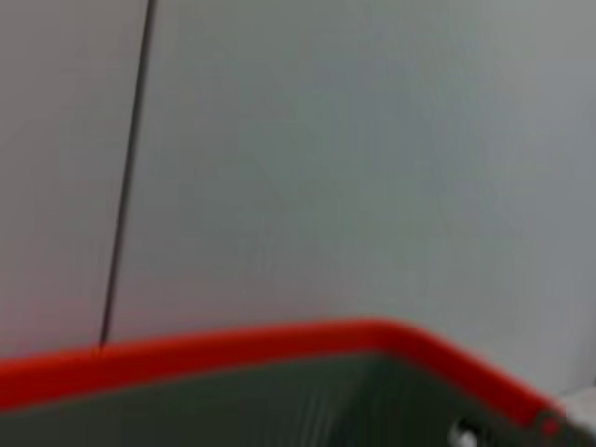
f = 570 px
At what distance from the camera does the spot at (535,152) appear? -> 54 cm or so.
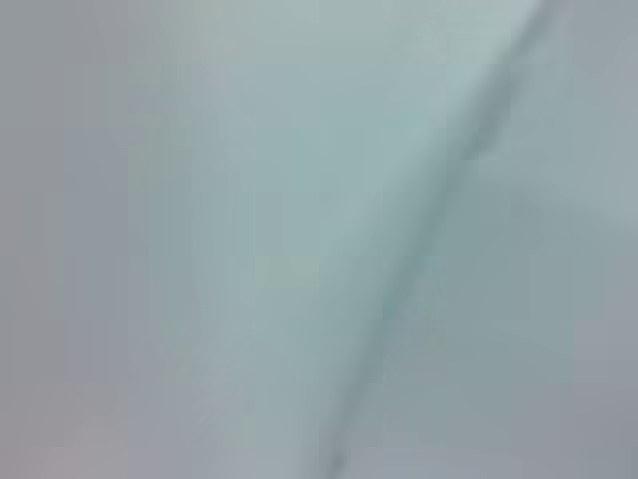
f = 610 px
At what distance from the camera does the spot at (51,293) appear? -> 39 cm or so.
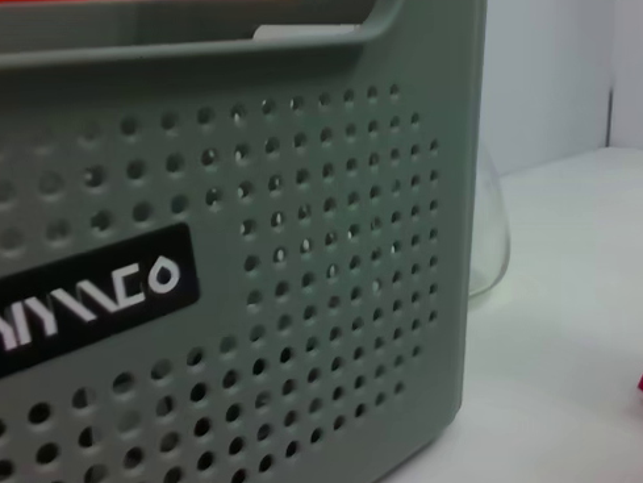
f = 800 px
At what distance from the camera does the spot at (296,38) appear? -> 21 cm or so.
